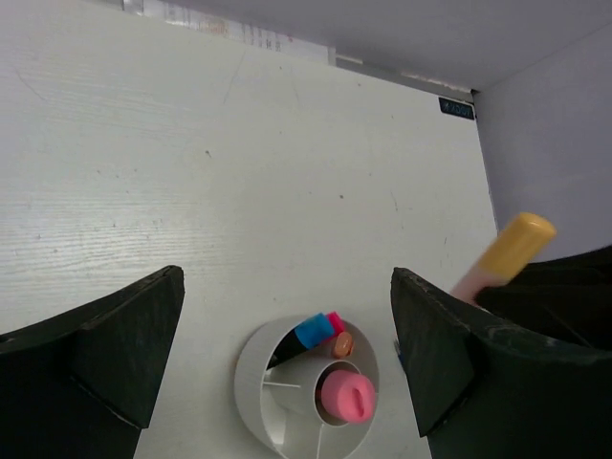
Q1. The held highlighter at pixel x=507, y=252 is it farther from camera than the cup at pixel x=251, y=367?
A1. Nope.

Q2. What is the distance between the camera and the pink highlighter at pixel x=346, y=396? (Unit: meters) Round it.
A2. The pink highlighter at pixel x=346, y=396 sits about 0.33 m away.

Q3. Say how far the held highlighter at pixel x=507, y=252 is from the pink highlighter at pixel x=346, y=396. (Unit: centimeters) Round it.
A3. Around 19 cm.

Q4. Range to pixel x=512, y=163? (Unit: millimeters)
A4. Looks like 785 mm.

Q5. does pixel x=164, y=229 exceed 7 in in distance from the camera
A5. Yep.

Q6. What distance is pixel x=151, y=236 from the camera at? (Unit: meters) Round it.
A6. About 0.41 m from the camera.

